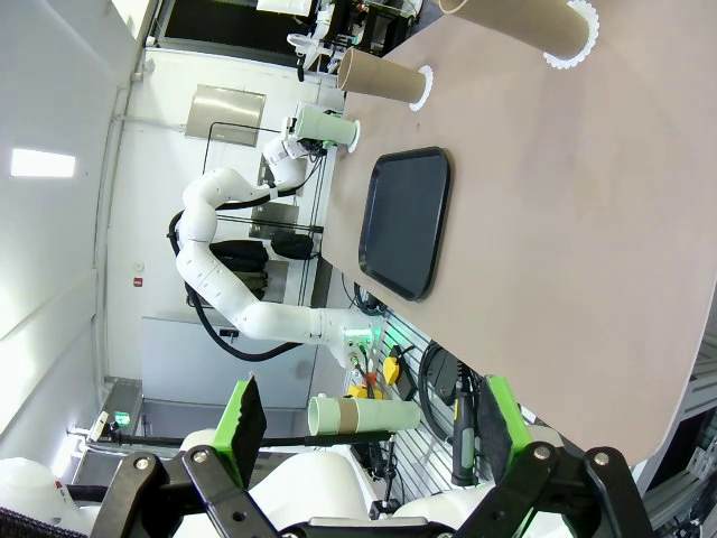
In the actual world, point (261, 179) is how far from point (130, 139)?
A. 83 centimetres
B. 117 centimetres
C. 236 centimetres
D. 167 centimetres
D

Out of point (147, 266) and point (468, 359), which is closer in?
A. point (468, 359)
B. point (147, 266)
A

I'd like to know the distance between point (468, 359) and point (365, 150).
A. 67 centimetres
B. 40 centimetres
A

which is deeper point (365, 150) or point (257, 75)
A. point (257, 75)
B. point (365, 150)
A

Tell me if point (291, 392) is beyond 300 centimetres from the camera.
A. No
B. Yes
B

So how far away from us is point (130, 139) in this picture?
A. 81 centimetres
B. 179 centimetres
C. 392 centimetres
C

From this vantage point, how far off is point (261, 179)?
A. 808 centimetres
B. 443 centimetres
B

